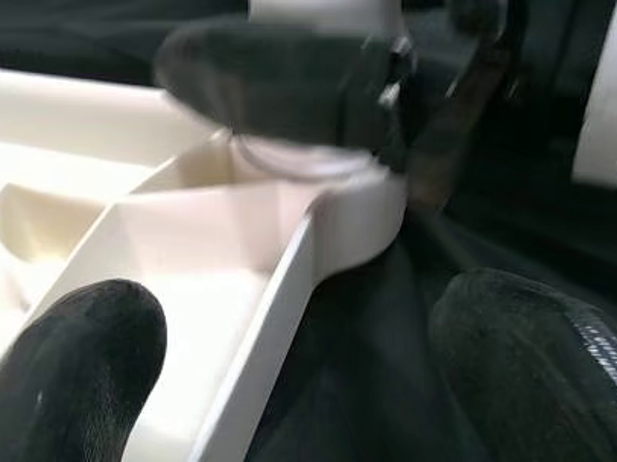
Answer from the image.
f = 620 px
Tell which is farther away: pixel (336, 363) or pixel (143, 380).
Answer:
pixel (336, 363)
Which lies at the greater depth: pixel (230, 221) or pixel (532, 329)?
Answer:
pixel (230, 221)
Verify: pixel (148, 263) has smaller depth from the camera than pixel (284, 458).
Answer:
No.
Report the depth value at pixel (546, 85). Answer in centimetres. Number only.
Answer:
12.7
